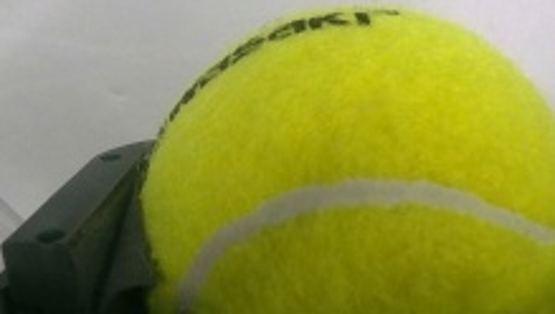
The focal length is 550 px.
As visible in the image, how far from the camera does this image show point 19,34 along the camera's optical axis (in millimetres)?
166

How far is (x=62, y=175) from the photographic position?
0.566ft

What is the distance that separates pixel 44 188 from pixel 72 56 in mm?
40

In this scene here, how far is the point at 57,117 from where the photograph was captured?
17.1 cm

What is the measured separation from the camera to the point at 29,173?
0.561 ft

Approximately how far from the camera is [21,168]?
0.559 feet

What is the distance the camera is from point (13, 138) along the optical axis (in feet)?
0.555

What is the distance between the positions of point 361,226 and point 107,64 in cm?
13.5

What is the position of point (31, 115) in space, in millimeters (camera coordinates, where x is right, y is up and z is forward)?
(-71, 12, 169)

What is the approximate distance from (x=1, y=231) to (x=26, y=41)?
57 mm

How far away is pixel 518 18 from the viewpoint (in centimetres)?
19.2

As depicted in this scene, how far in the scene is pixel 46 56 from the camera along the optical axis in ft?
0.552

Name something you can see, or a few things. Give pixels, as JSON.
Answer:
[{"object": "tennis ball", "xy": [363, 234]}]

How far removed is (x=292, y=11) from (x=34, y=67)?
0.256ft

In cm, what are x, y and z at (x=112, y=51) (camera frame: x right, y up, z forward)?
(-4.8, 3.0, 17.1)
